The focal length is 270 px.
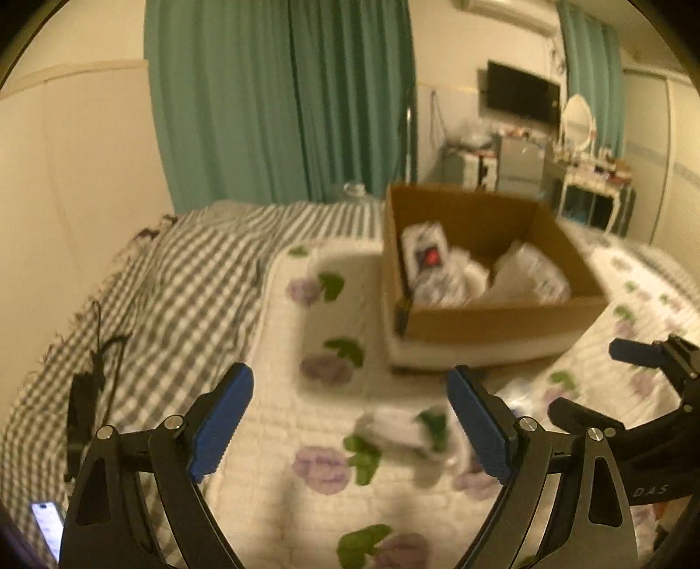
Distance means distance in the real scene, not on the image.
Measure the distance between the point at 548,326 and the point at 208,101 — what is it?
1.153 metres

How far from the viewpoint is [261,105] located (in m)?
1.142

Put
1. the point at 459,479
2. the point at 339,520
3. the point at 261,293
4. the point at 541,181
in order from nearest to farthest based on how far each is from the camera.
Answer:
the point at 339,520 → the point at 459,479 → the point at 261,293 → the point at 541,181

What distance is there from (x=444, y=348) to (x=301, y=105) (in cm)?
208.9

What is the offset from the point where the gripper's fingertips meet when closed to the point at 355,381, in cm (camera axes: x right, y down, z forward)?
(0.8, 4.6, 11.3)

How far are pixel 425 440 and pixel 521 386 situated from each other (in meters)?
0.113

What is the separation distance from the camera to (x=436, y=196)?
0.292 meters

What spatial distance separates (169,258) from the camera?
27.0cm

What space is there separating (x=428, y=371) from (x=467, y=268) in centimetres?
11.5

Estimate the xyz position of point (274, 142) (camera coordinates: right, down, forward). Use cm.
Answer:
(-43.0, -90.3, 138.6)

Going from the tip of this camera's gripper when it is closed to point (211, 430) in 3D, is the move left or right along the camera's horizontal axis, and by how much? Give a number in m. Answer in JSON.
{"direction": "left", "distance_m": 0.042}

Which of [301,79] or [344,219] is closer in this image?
[344,219]

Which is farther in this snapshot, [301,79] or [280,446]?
[301,79]

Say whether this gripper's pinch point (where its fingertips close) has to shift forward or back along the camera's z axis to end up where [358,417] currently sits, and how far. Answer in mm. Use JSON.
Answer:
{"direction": "forward", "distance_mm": 84}

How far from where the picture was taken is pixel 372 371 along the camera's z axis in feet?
0.826

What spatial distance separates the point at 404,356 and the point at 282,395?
10.9 centimetres

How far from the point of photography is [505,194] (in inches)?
11.16

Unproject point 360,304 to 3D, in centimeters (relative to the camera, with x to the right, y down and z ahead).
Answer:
(1.5, 1.2, 30.9)

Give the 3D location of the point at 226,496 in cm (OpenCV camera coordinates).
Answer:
(-8.4, 14.1, 13.5)

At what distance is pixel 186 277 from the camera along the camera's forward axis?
260mm

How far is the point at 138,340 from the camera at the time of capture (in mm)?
208

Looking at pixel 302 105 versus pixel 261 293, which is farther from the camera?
pixel 302 105

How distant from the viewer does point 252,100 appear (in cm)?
103.7

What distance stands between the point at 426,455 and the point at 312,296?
21.1 cm

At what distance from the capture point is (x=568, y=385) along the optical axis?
0.209 metres

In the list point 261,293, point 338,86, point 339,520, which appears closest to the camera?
point 339,520

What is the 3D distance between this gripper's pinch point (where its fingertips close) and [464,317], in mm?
91
